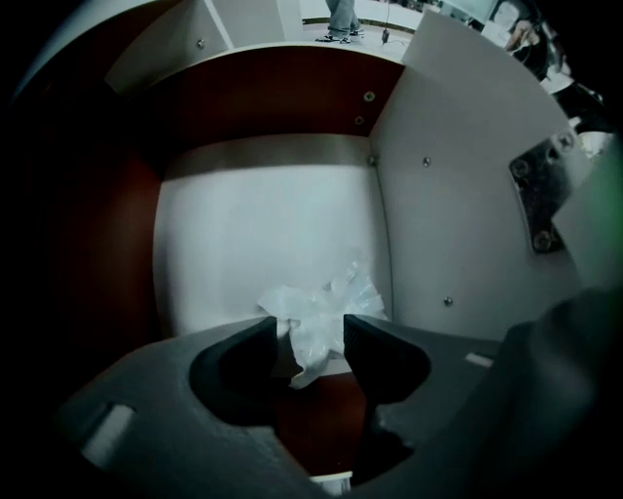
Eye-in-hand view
Measured point to point, point column 246, row 153 and the drawer @ column 243, row 235 are 10 centimetres apart.
The photo places the drawer @ column 243, row 235 at a depth of 14 centimetres.
Taking depth into account, point column 260, row 182 and point column 201, row 200 are 7 centimetres apart.
Point column 260, row 182 has a depth from the camera of 15 centimetres.
The range from the camera to point column 246, row 153 is 15 centimetres.
Point column 271, row 205 has a depth from the camera of 15 centimetres.
From the viewpoint of this photo, point column 201, row 200 is 15 centimetres away.
Point column 205, row 313 is at a depth of 14 centimetres.
